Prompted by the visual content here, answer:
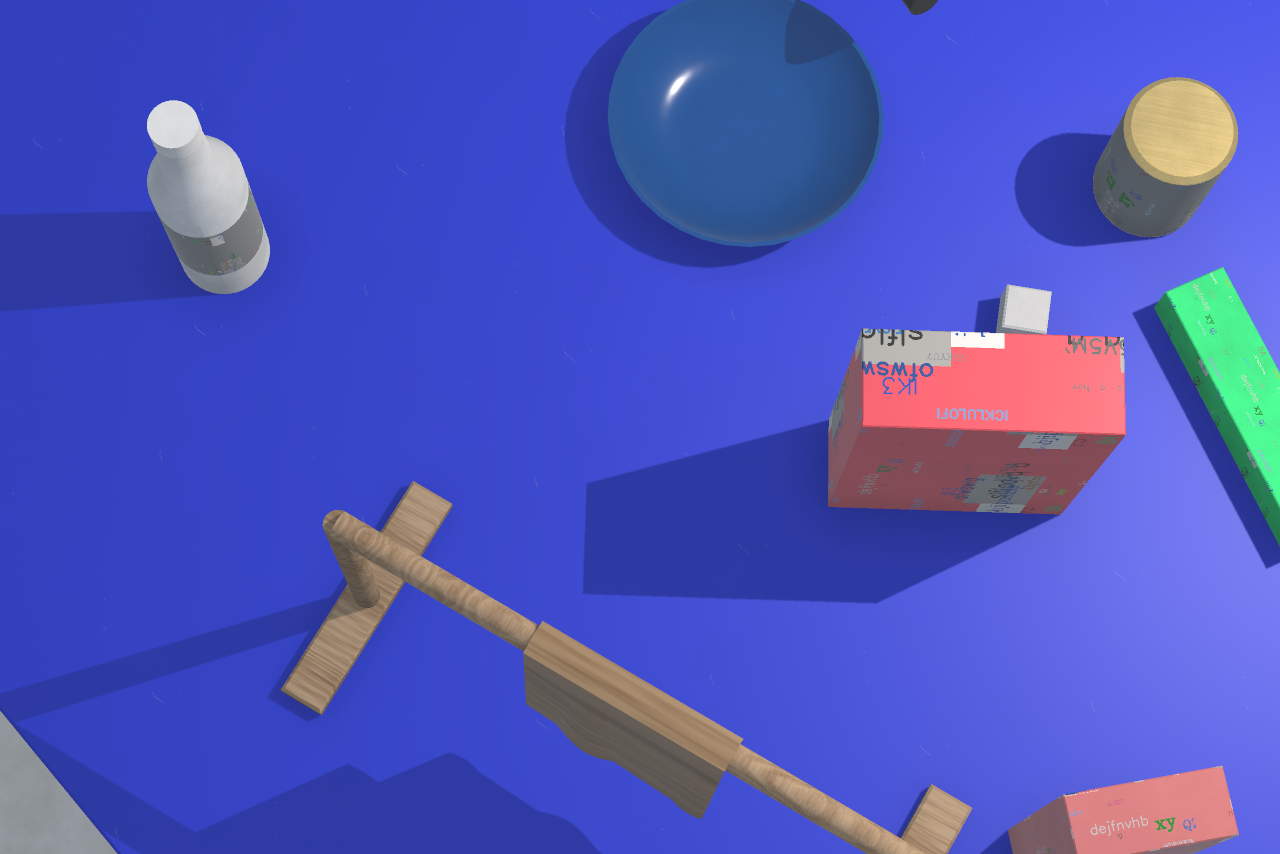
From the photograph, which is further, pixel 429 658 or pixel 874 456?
pixel 429 658

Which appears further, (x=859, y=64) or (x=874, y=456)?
(x=859, y=64)

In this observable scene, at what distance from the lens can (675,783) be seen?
1.516m

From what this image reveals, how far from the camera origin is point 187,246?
162.2 cm

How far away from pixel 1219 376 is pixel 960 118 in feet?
0.829

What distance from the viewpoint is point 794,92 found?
1754 millimetres

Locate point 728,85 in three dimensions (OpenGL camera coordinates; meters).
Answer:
(0.061, 0.234, -1.754)

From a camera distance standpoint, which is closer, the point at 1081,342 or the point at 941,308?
the point at 1081,342

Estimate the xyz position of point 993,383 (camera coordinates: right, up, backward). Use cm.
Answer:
(20.6, 2.5, -149.1)

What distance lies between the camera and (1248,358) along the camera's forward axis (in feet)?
5.509

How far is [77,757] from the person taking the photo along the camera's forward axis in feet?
5.348

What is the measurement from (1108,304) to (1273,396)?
0.418 ft

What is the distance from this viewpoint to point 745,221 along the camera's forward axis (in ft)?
5.643

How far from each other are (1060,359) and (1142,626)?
255mm

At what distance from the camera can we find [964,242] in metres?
1.733

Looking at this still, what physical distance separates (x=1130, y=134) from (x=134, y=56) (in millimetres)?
674

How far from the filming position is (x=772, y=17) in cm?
174.7

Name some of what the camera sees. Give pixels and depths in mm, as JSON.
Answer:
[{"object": "bowl", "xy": [745, 119], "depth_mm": 1748}, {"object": "bottle", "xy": [204, 202], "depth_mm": 1563}]
